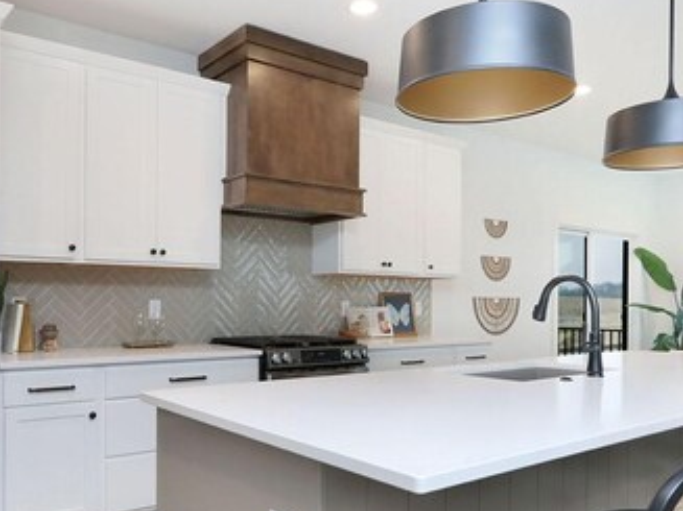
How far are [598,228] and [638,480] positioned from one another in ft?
17.4

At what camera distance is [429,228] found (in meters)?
5.08

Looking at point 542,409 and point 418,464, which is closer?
point 418,464

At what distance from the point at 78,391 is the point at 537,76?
2380 millimetres

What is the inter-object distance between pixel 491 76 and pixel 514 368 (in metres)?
1.27

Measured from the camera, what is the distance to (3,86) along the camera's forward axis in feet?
10.3

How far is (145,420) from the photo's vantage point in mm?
3211

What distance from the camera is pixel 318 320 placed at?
15.5 feet

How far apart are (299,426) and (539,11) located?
1248mm

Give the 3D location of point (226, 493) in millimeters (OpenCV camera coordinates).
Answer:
(-296, 613, 1619)

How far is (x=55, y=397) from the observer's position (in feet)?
9.61

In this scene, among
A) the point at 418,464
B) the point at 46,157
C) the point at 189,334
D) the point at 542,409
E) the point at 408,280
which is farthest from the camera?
the point at 408,280

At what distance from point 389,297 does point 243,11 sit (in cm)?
247

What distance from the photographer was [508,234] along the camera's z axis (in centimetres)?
624

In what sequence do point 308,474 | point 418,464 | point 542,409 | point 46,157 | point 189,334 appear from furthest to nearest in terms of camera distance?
point 189,334
point 46,157
point 542,409
point 308,474
point 418,464

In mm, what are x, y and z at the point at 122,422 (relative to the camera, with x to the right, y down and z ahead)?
(-1088, 830, 3134)

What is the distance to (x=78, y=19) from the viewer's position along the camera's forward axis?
3.73 m

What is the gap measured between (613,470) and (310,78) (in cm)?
286

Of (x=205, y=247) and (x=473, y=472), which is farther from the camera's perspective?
(x=205, y=247)

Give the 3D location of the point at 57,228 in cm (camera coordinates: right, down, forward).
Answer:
(-143, -13, 327)

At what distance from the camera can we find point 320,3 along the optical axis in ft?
11.7

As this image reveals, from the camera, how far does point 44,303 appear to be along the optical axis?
351cm
